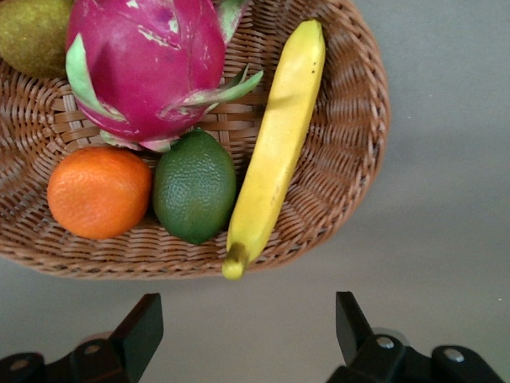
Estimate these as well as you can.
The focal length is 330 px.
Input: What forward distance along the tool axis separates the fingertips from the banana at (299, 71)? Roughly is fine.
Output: Something like 9 cm.
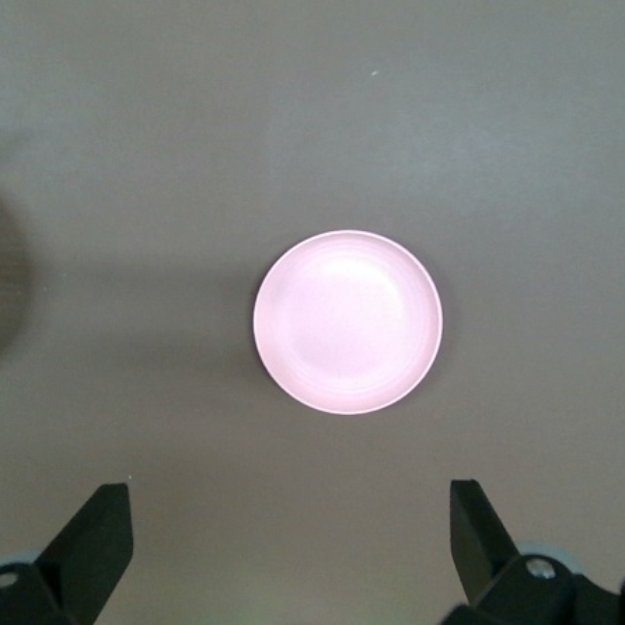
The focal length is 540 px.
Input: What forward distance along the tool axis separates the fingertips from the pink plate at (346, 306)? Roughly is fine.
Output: Something like 42 cm.
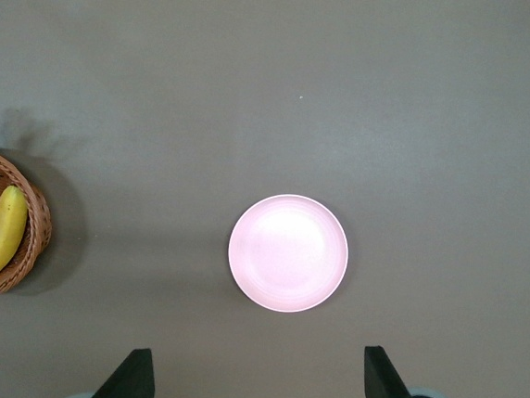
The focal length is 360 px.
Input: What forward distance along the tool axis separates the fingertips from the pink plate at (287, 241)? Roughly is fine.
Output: Something like 44 cm.
